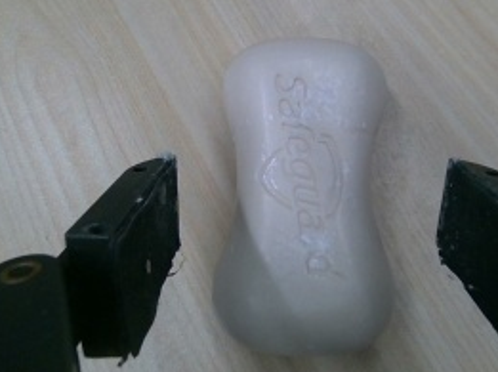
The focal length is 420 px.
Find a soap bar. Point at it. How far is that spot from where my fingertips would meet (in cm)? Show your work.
Where the fingertips would meet: at (300, 184), depth ≈ 11.2 cm
Soap bar: at (300, 283), depth ≈ 10.7 cm
Ahead = object depth − fingertip depth = 10.7 − 11.2 = -0.5 cm
Right of the fingertips ≈ 0.0 cm
Down from the fingertips ≈ 2.5 cm
Distance = √(ahead² + right² + down²) = √((-0.5)² + 0.0² + 2.5²) = 2.5 cm
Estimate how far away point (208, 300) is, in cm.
13.5
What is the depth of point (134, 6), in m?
0.158
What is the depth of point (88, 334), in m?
0.070
